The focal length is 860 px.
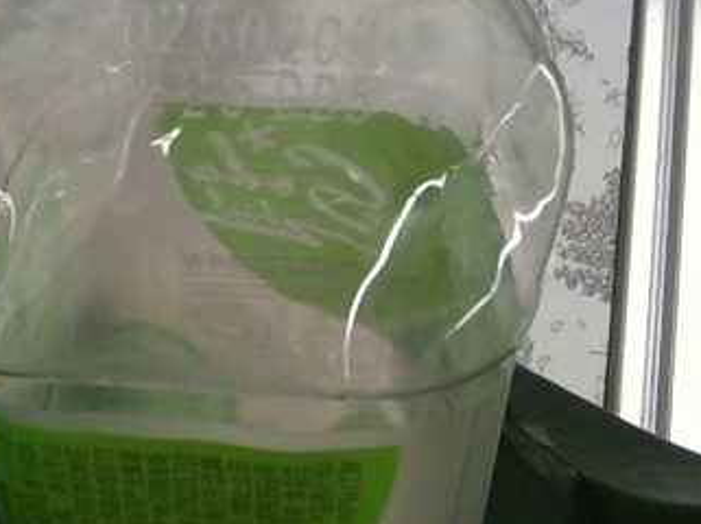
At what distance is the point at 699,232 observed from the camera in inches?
13.99

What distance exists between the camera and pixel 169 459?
69mm

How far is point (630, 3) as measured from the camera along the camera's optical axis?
36.9 centimetres

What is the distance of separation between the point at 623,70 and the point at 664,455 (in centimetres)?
31.5

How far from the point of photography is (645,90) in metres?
0.364

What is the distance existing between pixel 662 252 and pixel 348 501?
31.1 centimetres

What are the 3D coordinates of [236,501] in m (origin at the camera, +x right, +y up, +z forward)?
(-0.009, -0.019, 0.070)

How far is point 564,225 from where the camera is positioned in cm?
36.1

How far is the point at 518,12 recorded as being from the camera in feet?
1.221

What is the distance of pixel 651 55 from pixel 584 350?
12.5 cm

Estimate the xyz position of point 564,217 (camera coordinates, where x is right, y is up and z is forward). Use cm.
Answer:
(8.6, 1.9, 36.1)

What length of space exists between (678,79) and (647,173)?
4.2 cm

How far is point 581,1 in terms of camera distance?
37.1 cm

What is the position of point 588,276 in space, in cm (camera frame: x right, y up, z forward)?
(9.4, -0.5, 35.8)

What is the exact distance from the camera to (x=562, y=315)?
1.170ft

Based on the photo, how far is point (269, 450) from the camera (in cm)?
6.9
